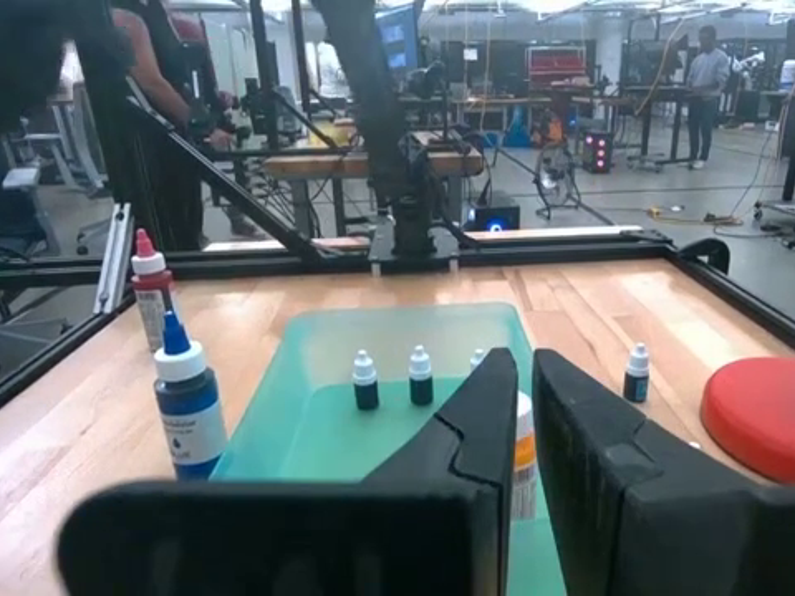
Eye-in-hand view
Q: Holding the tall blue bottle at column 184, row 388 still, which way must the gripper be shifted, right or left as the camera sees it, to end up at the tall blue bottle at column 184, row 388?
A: Left.
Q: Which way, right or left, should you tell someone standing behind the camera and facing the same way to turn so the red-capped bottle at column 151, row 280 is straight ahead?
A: Left.
